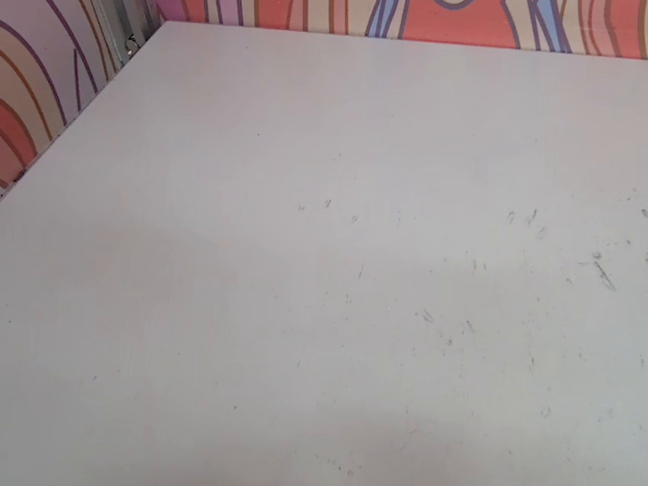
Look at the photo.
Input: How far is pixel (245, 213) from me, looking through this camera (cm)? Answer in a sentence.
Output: Measured from the camera, pixel (245, 213) is 27.4 cm away.
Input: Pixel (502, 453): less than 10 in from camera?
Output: Yes
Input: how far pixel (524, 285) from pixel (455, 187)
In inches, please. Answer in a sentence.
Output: A string stretched from pixel (524, 285) to pixel (455, 187) would measure 2.8 in.
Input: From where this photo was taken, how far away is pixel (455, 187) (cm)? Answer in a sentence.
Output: From where the picture was taken, pixel (455, 187) is about 27.8 cm away.
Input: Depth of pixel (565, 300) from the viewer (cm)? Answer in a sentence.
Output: Pixel (565, 300) appears at a camera distance of 21.9 cm.
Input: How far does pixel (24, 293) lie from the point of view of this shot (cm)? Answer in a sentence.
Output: The distance from the camera to pixel (24, 293) is 24.5 cm.
